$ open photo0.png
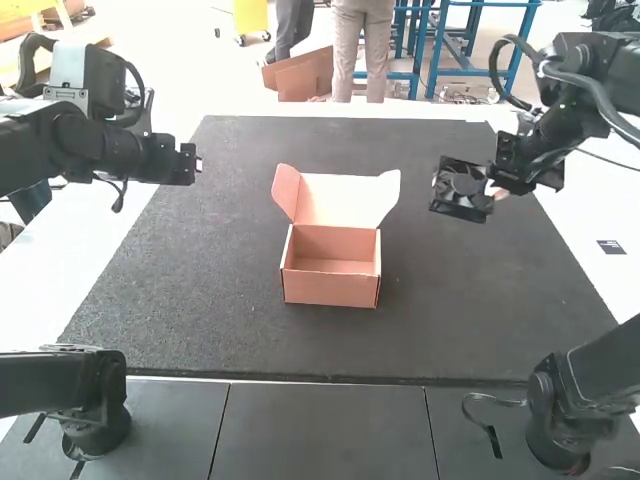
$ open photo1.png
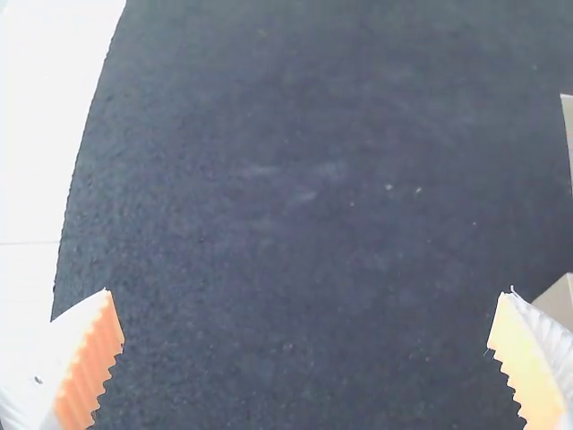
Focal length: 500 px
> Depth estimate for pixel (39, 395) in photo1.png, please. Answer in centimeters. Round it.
It's roughly 8 cm from the lens.
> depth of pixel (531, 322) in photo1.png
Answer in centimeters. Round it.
Maybe 11 cm.
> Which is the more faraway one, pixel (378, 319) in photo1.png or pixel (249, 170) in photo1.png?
Pixel (249, 170) in photo1.png sits farther back.
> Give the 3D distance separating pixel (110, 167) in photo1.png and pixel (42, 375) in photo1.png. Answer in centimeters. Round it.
Roughly 37 cm.
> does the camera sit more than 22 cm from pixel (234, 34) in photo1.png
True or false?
True.
